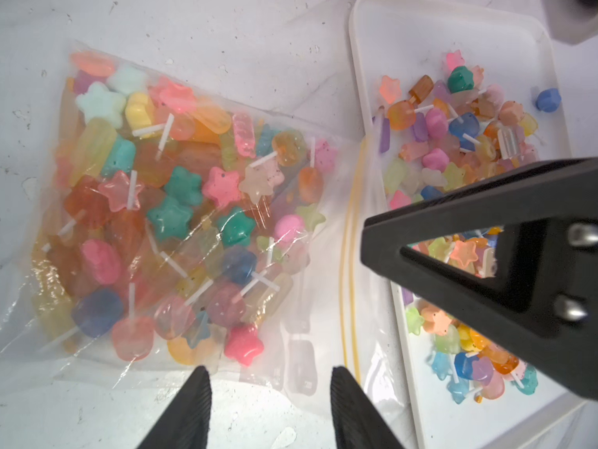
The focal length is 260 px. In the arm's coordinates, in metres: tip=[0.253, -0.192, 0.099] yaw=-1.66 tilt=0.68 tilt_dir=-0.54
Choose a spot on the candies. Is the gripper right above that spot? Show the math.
Candies: pixel (169, 212)
Spot straight below the gripper: (237, 335)
Gap right in the picture: about -0.041 m
Gap up in the picture: about 0.068 m
Picture right, in the arm's axes = (cos(yaw), sin(yaw)) = (cos(-1.66), sin(-1.66)) = (-0.089, -0.996)
Picture up, in the arm's axes = (-sin(yaw), cos(yaw)) = (0.996, -0.089)
Move = gap right * picture right + gap up * picture up = -0.041 * (-0.089, -0.996) + 0.068 * (0.996, -0.089) = (0.071, 0.035) m
Target = tip + move = (0.253, -0.192) + (0.071, 0.035) = (0.324, -0.157) m
Distance to move = sqrt(0.071^2 + 0.035^2) = 0.079 m
Lined up (within 0.02 m)? 0.079 >= 0.02, so no
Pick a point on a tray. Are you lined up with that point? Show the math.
Tray: pixel (434, 411)
Spot straight below the gripper: (237, 335)
Gap right in the picture: about 0.167 m
Gap up in the picture: about -0.071 m
Picture right, in the arm's axes = (cos(yaw), sin(yaw)) = (cos(-1.66), sin(-1.66)) = (-0.089, -0.996)
Picture up, in the arm's axes = (-sin(yaw), cos(yaw)) = (0.996, -0.089)
Move = gap right * picture right + gap up * picture up = 0.167 * (-0.089, -0.996) + (-0.071) * (0.996, -0.089) = (-0.086, -0.160) m
Target = tip + move = (0.253, -0.192) + (-0.086, -0.160) = (0.167, -0.352) m
Distance to move = sqrt((-0.086)^2 + (-0.160)^2) = 0.182 m
Lined up (within 0.02 m)? 0.182 >= 0.02, so no
